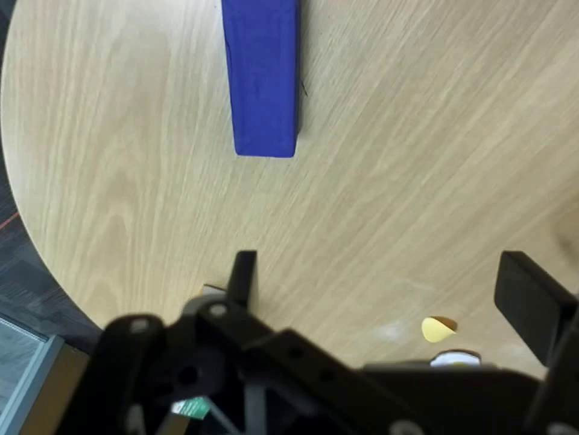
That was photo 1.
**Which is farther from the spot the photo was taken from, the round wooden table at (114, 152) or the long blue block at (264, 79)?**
the round wooden table

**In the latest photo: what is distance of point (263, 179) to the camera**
approximately 0.422 m

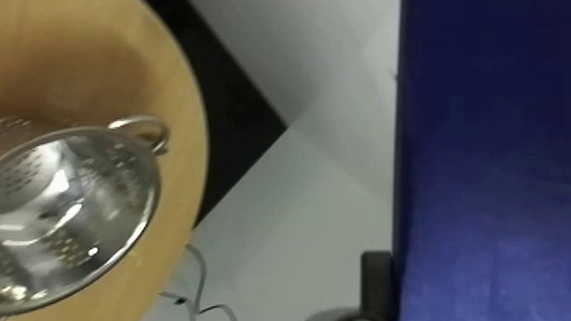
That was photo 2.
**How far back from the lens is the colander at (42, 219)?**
approximately 0.780 m

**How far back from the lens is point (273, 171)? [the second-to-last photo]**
approximately 0.414 m

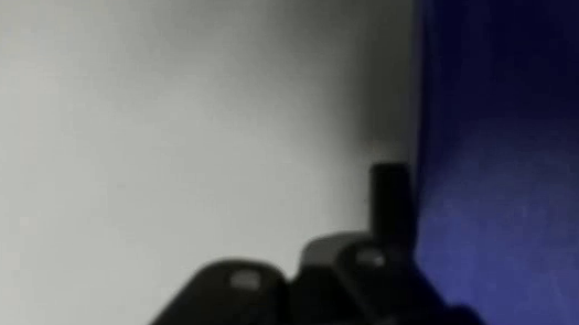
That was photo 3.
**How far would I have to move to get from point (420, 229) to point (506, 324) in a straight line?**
approximately 0.026 m

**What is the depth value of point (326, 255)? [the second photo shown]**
approximately 1.949 m

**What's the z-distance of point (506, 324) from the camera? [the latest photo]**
approximately 0.149 m

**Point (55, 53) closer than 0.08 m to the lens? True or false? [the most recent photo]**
false

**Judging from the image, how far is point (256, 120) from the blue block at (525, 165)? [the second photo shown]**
approximately 2.075 m

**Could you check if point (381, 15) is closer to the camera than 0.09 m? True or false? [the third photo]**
false

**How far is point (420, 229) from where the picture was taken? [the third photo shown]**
approximately 0.142 m

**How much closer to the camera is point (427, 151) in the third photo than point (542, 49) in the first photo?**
0.192 m

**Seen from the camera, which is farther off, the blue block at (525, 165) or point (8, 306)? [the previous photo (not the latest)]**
point (8, 306)

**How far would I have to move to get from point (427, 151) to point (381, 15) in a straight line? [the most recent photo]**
approximately 0.048 m

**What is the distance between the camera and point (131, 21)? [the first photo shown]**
approximately 0.325 m

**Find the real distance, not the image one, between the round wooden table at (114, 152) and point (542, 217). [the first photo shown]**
approximately 0.418 m

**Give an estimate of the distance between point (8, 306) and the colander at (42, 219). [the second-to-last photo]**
approximately 0.103 m

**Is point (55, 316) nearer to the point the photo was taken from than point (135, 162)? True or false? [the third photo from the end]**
false

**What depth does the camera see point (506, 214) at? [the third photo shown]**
approximately 0.139 m

